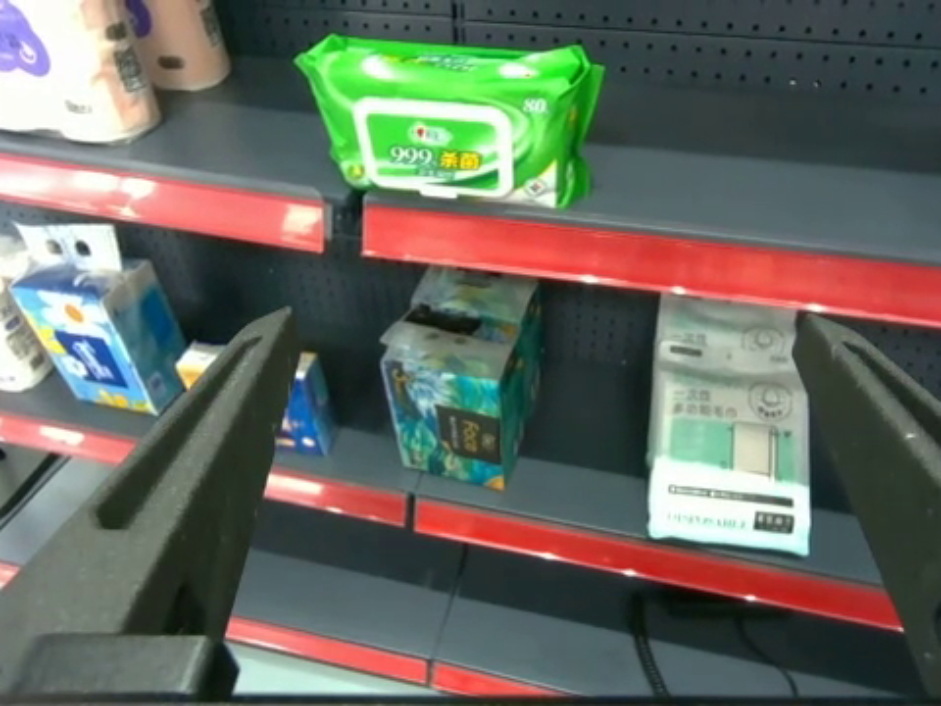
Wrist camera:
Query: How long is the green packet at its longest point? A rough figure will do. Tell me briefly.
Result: Roughly 19 centimeters.
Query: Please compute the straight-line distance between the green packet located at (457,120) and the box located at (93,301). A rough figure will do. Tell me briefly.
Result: Somewhere around 51 centimeters.
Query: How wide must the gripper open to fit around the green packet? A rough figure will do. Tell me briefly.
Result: 11 centimeters
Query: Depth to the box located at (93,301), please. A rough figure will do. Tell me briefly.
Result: 70 centimeters, roughly.
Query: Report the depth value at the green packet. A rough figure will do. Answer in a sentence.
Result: That's 43 centimeters.
